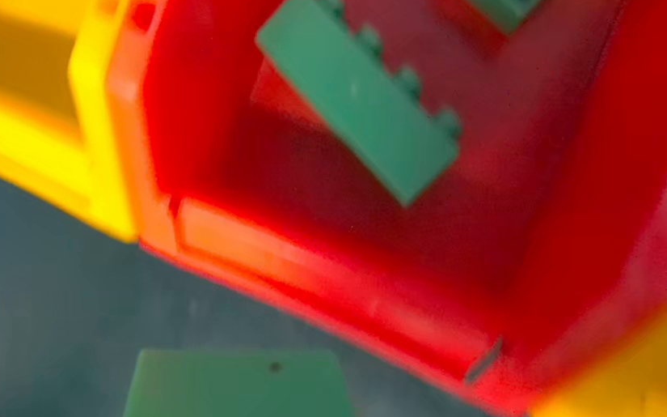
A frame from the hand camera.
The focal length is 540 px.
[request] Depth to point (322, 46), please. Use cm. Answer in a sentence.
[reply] The photo places point (322, 46) at a depth of 16.1 centimeters.
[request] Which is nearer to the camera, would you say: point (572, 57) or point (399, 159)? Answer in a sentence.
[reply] Of point (572, 57) and point (399, 159), the shallower in depth is point (399, 159).
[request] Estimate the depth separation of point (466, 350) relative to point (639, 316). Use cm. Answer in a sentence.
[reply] The front-to-back separation from point (639, 316) back to point (466, 350) is 3.1 centimeters.
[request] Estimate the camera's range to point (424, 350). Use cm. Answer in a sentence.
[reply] The camera is separated from point (424, 350) by 15.2 centimeters.
